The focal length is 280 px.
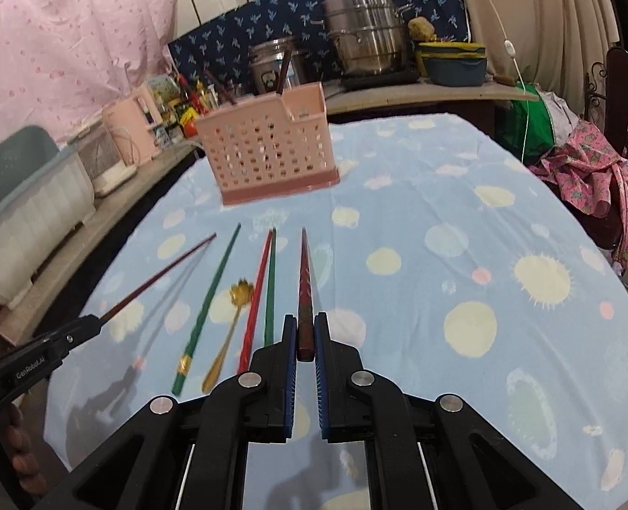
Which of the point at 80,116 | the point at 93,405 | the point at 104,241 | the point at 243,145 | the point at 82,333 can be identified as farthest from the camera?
the point at 80,116

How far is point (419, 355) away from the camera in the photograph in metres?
0.188

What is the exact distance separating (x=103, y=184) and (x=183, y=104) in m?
0.610

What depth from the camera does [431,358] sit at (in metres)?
0.183

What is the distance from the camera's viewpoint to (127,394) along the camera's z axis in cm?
20.7

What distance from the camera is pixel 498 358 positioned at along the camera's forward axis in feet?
0.542

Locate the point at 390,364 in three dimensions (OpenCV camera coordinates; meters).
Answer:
(0.055, 0.078, 0.189)

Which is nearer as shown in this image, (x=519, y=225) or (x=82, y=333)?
(x=82, y=333)

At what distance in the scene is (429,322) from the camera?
20.6cm

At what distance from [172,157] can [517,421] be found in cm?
84.5

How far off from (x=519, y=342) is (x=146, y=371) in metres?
0.325

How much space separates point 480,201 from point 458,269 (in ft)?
0.392

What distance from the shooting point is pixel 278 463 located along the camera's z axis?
14.8 centimetres

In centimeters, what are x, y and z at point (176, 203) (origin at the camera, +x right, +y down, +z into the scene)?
(-26.2, -9.9, 49.7)

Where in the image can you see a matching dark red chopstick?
[304,266]

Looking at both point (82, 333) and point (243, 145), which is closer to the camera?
point (82, 333)

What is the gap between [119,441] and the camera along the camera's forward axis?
43 mm

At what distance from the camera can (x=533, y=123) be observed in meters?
0.668
